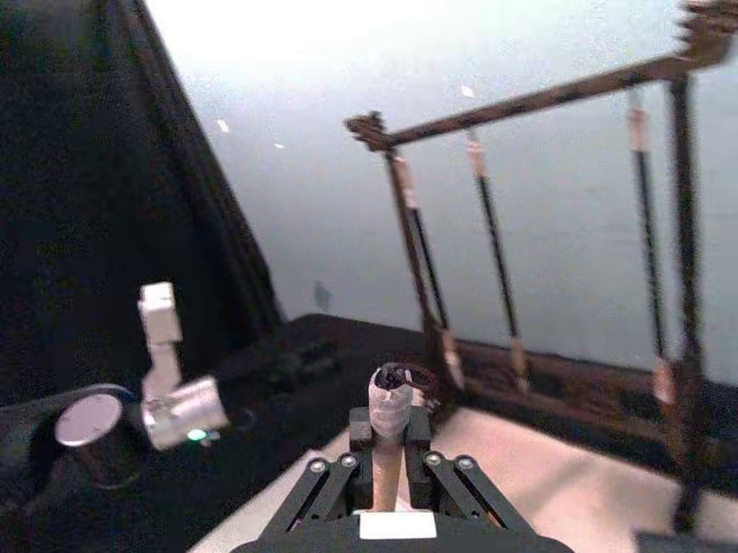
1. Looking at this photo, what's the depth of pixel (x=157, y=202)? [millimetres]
Approx. 1010 mm.
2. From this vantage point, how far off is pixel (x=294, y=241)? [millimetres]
Approx. 991 mm.
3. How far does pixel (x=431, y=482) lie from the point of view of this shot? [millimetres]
Approx. 131 mm.
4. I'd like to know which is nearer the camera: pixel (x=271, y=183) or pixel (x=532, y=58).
Pixel (x=532, y=58).
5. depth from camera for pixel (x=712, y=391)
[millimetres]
Approx. 474 mm.
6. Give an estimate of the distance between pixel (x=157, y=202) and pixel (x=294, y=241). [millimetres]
Approx. 324 mm.
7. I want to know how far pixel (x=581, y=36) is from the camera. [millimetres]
Approx. 436 mm.
